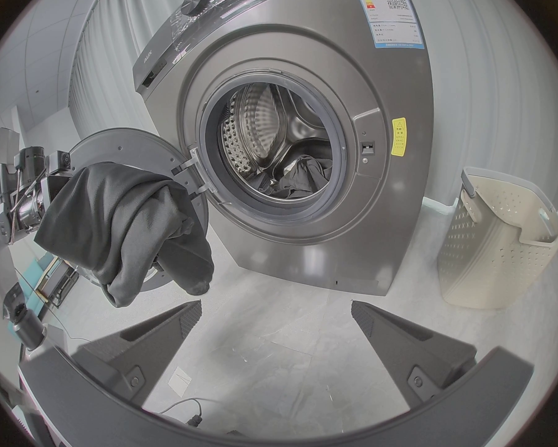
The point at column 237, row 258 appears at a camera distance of 64.5 cm.
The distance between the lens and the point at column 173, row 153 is 31.5 cm.
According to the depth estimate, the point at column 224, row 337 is 47.8 cm from the camera.
